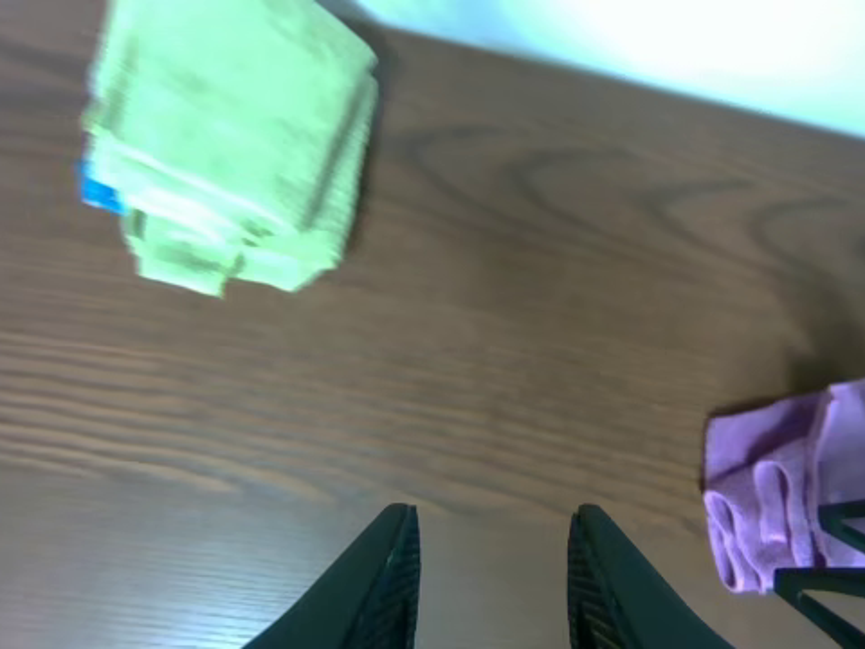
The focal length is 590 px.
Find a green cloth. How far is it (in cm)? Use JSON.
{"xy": [229, 110], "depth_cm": 30.5}
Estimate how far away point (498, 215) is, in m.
0.438
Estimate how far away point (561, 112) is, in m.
0.466
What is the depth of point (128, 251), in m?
0.381
